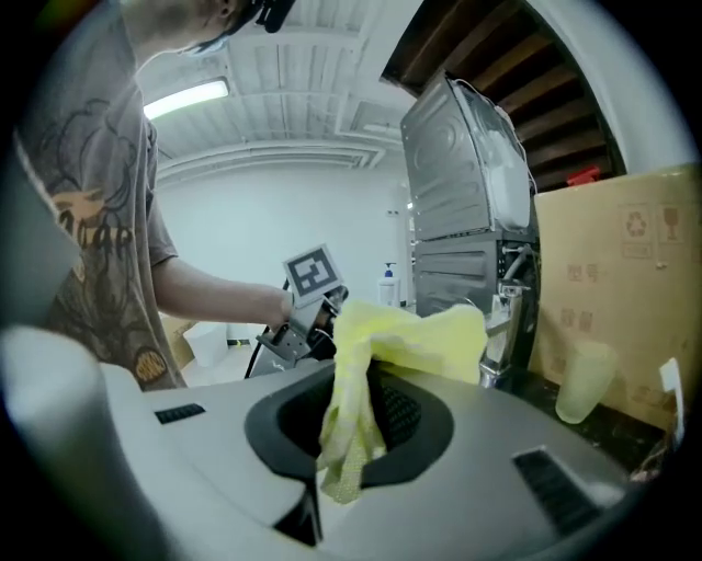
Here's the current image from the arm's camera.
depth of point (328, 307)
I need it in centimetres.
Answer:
Approximately 20.0 centimetres.
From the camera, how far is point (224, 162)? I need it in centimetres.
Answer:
Approximately 167.8 centimetres.
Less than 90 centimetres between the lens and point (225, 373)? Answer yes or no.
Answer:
No
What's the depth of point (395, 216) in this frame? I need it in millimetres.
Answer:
Maybe 2416 millimetres.
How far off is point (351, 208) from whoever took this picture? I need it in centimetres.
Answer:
The camera is 224.8 centimetres from point (351, 208).
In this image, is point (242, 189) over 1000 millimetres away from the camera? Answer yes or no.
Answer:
Yes
